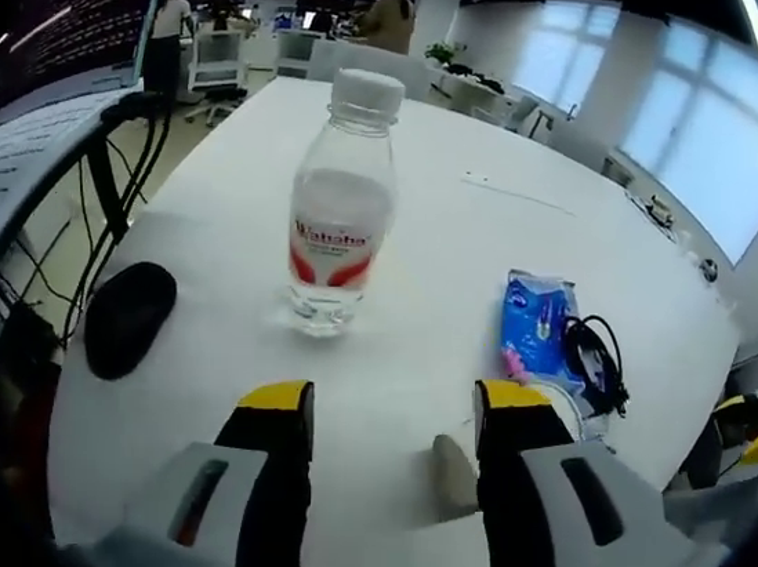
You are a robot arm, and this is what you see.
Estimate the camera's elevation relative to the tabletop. The camera is at 19.1 cm.
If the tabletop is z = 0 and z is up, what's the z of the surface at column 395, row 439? It's 0.0 cm up.
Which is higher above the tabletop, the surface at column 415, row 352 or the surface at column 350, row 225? It's the surface at column 350, row 225.
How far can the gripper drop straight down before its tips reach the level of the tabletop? The tips are 7.4 cm up.
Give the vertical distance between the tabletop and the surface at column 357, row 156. It's 13.9 cm up.
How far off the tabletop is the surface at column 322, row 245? It's 9.4 cm up.
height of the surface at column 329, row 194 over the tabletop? It's 12.2 cm up.
